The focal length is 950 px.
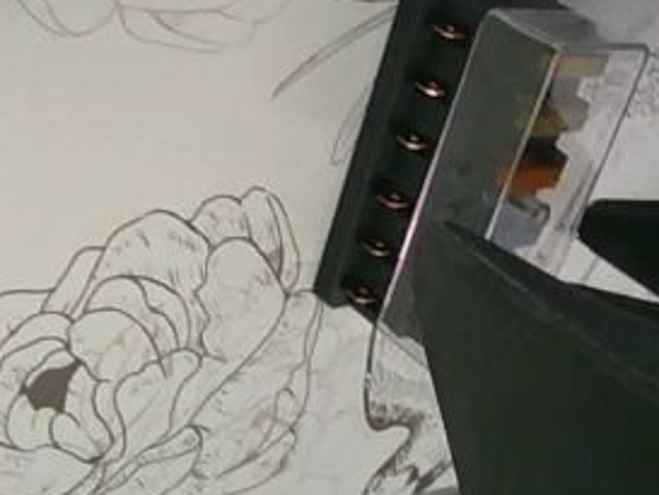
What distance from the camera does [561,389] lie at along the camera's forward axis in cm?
10.4

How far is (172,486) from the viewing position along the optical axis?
0.937ft

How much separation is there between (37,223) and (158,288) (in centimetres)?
4.3

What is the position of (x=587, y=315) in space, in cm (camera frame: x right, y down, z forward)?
(2.7, 0.7, 10.9)

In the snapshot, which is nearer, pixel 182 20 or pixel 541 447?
pixel 541 447

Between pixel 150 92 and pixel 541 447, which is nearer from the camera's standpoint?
pixel 541 447

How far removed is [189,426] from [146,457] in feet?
0.049

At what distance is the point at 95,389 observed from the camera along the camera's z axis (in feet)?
0.793

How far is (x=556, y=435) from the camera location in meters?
0.106

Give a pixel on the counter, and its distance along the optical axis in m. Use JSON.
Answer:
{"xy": [68, 97], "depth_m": 0.189}

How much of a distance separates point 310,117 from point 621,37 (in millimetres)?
123

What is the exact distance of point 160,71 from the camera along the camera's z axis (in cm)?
20.0

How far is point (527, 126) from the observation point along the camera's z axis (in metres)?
0.231

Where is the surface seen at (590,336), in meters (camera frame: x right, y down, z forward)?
(0.025, 0.008, 0.102)

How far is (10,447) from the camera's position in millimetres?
234

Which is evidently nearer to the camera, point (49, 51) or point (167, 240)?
point (49, 51)

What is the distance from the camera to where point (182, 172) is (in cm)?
22.0
